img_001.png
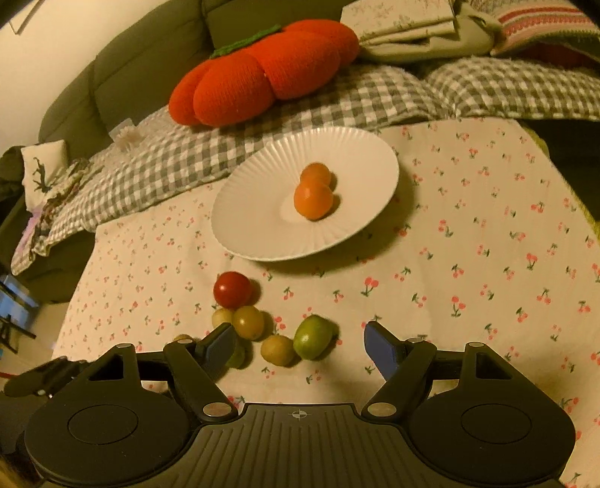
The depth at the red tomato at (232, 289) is 10.1 in.
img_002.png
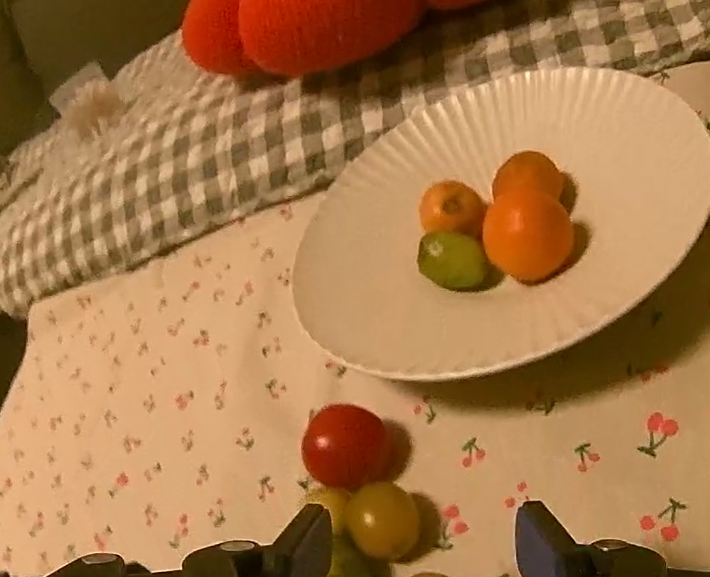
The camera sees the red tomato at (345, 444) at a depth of 10.1 in.
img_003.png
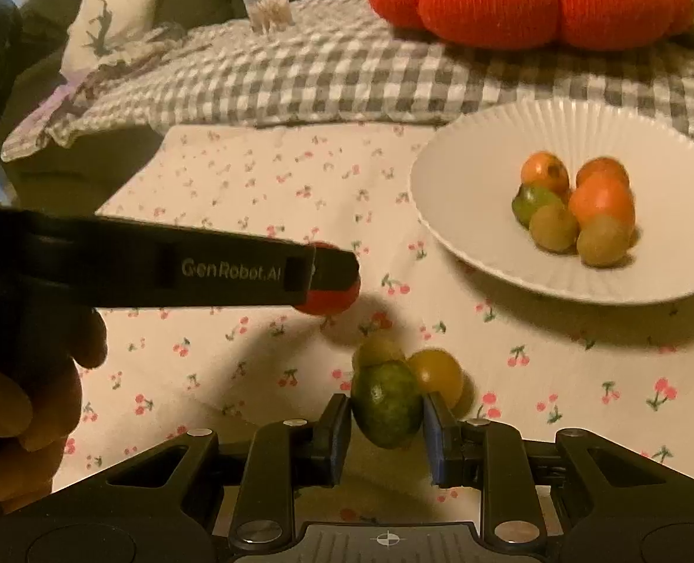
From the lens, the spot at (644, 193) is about 9.5 in away.
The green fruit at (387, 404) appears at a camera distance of 5.1 in.
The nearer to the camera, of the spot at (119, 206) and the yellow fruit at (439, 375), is the yellow fruit at (439, 375).
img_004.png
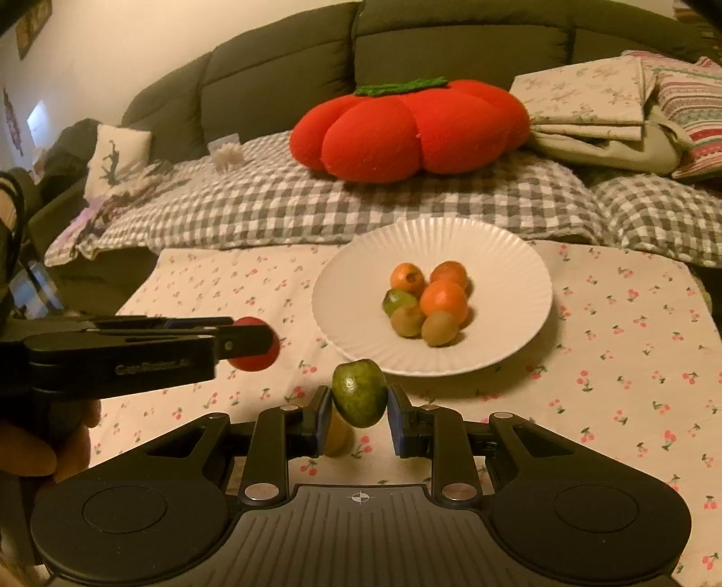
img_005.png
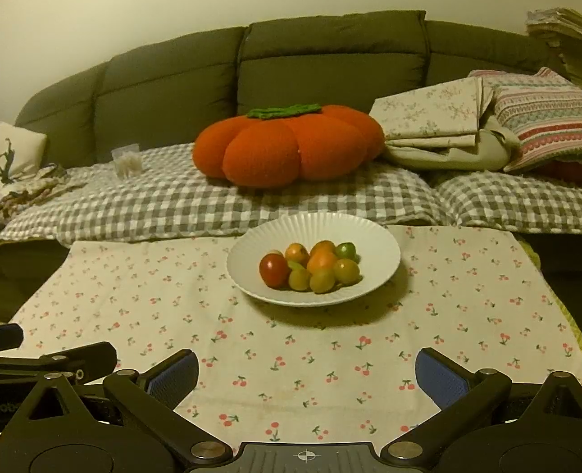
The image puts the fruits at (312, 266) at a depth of 15.6 in.
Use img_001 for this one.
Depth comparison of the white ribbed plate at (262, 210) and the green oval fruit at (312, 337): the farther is the white ribbed plate.
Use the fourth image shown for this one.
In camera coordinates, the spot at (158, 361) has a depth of 4.3 in.
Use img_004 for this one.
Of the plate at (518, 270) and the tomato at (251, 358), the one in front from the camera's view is the tomato.
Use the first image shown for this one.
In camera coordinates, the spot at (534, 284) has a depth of 6.8 in.
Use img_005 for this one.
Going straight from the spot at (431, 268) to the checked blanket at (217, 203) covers 14.0 in.
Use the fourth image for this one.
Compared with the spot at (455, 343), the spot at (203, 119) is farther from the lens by 27.3 in.
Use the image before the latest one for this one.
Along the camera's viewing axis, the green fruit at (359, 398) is 5.1 in out.
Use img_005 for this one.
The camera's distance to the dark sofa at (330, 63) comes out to 36.2 in.
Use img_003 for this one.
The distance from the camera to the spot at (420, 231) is 11.0 in.
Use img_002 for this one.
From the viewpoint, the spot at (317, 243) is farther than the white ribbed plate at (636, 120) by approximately 2.2 in.
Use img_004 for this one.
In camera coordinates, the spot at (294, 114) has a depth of 32.9 in.
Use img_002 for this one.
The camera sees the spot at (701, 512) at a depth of 7.1 in.
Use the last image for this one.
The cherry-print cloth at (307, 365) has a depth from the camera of 11.9 in.
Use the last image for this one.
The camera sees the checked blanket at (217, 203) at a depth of 22.2 in.
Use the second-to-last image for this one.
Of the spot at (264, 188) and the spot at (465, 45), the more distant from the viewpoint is the spot at (465, 45).
